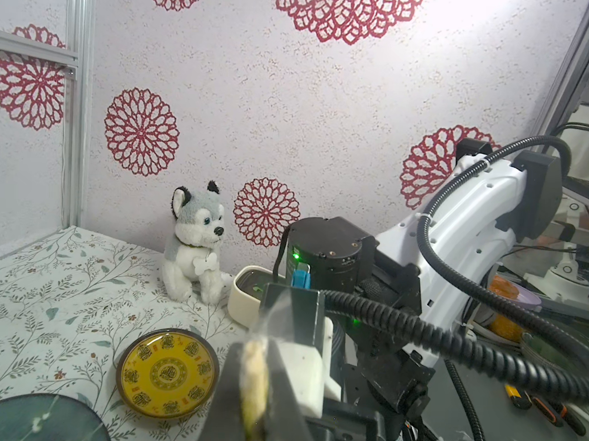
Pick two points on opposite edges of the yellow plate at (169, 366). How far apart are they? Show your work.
True size ≈ 13.7 cm
Opposite edges: (152, 416), (182, 329)
Apparent size = √((182 - 152)² + (416 - 329)²) = 92 px
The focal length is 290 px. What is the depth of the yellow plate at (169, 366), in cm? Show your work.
Distance from the camera = focal length × true size / apparent size = 290 × 13.7 / 92 = 43.2 cm
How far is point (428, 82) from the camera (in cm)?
60.3
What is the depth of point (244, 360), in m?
0.075
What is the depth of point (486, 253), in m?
0.325
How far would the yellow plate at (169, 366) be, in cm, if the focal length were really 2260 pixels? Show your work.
Distance from the camera = focal length × true size / apparent size = 2260 × 13.7 / 92 = 336.5 cm
